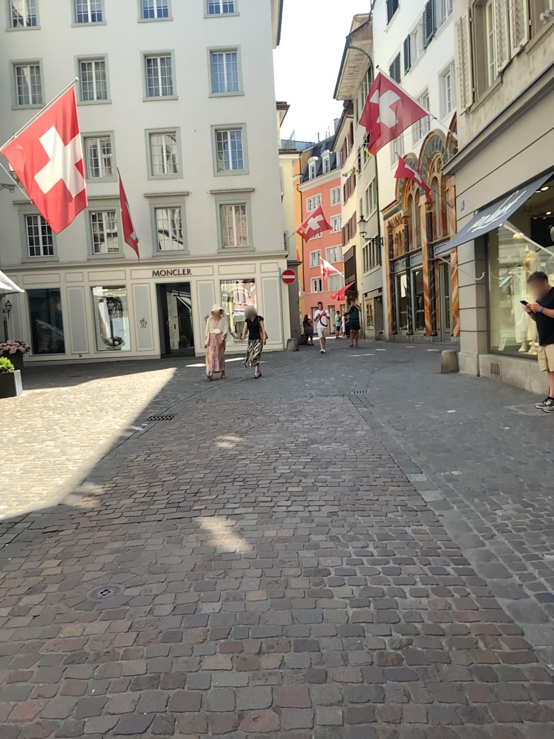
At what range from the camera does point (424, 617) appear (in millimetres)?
2615

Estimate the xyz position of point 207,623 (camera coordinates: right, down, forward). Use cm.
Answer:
(-30, 108, 261)

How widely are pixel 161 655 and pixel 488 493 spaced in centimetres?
270

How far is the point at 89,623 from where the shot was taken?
2.69 m

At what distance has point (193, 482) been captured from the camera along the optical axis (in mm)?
4863

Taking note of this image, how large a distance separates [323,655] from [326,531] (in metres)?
1.34

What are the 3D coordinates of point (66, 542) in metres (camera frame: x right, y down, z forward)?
(-1.28, 1.06, 3.73)

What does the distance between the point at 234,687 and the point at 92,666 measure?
23.1 inches

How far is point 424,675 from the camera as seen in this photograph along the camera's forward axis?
221cm

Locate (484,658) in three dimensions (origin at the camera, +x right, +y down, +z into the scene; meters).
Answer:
(0.78, 1.09, 2.32)

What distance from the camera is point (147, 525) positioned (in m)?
3.92

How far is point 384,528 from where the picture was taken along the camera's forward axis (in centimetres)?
371

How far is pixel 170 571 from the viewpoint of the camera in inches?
125

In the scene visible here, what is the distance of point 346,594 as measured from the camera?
2.83 m

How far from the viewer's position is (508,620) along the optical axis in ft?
8.50
